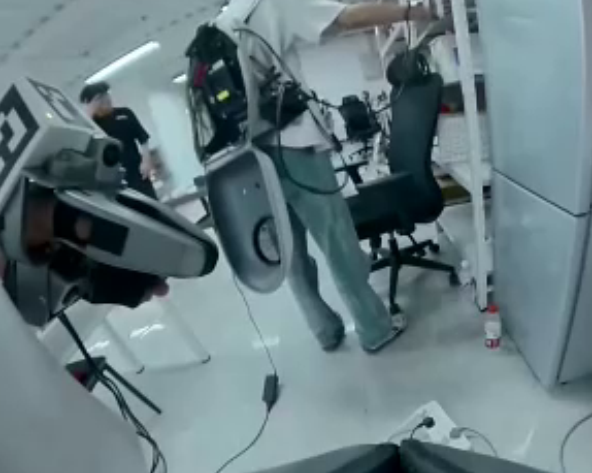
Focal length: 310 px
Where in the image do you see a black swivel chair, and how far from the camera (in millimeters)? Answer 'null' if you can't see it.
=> column 403, row 186, 1454 mm
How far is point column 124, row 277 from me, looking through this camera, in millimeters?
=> 216
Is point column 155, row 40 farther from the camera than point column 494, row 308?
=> yep
